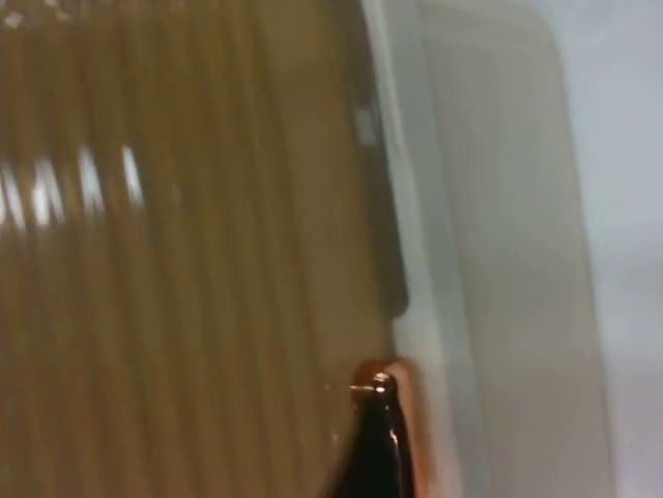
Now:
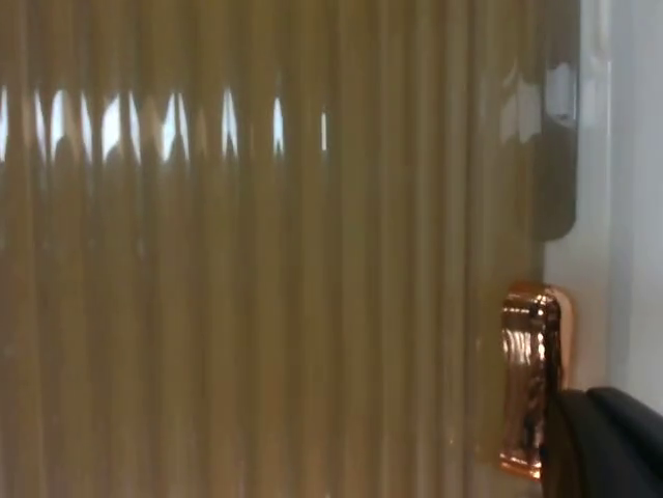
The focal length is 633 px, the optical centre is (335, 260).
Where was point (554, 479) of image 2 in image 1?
on the gripper
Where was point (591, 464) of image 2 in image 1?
on the gripper
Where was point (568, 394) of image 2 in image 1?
on the gripper
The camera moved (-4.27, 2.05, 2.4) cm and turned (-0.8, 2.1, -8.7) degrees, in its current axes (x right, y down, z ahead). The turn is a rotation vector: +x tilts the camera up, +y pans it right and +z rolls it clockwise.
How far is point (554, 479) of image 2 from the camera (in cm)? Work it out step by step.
Same point in image 1: it moves with the camera, so can't triangulate
Estimated depth ~ 11.2 cm
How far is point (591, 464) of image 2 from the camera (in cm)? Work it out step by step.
Same point in image 1: it moves with the camera, so can't triangulate
Estimated depth ~ 8.9 cm
